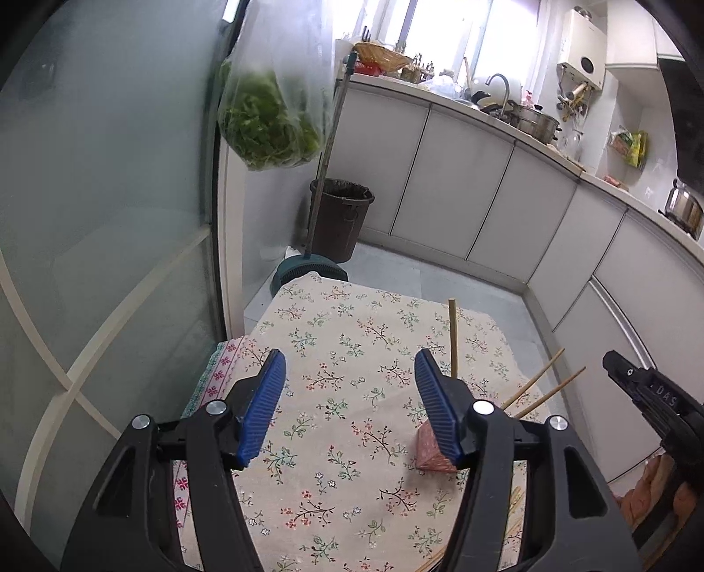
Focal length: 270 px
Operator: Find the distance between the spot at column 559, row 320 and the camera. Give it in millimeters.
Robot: 933mm.
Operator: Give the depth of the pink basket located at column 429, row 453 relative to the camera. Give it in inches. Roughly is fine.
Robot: 11in.
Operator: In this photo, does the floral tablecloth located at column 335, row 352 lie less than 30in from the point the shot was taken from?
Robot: Yes.
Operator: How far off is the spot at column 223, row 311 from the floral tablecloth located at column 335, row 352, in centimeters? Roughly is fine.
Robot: 20cm.
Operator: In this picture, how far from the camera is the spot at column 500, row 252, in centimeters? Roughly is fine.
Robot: 122cm.
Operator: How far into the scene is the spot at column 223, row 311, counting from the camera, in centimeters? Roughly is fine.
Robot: 40cm.
